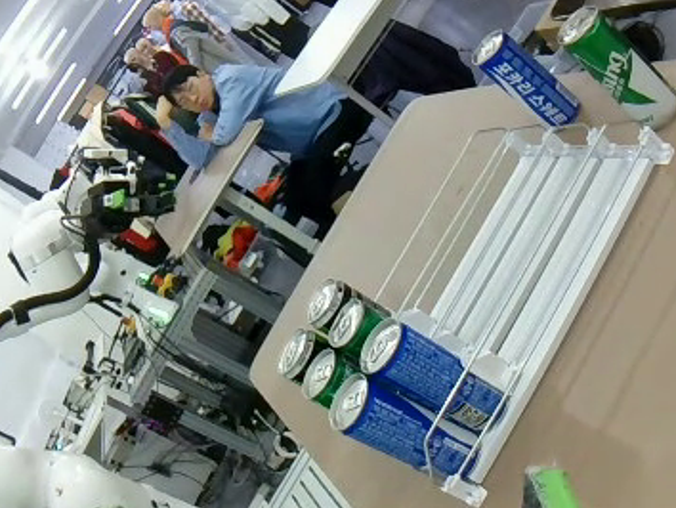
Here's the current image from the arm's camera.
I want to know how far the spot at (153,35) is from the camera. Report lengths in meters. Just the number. 5.260
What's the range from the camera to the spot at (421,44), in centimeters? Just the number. 284.4
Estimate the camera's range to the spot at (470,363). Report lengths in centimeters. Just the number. 61.2
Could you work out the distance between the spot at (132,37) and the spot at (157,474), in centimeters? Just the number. 357.3
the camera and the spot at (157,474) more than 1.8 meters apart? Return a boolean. True
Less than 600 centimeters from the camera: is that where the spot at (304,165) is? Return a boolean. True
